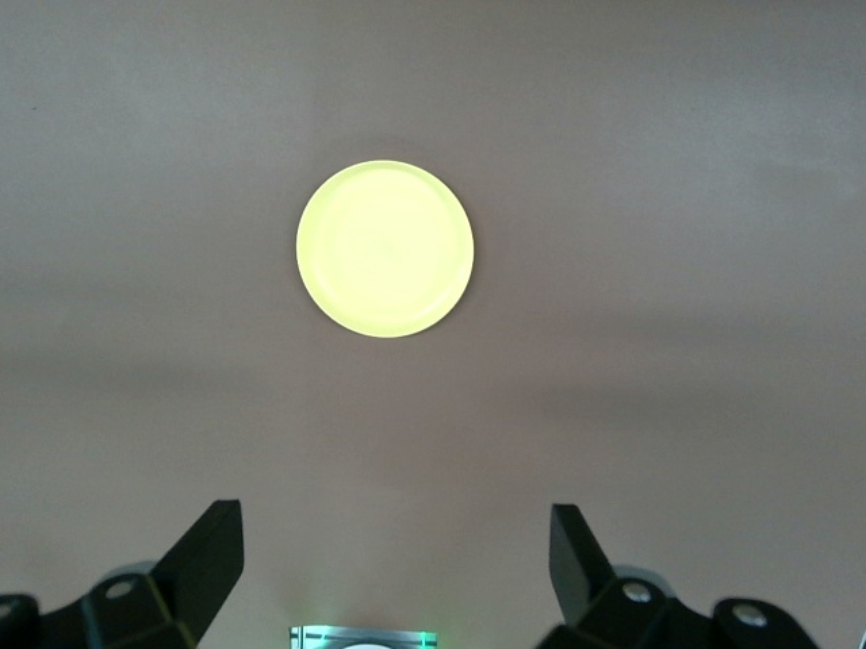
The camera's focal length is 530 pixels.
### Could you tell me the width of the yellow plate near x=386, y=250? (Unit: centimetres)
18.5cm

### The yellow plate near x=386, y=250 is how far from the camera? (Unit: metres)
0.559m

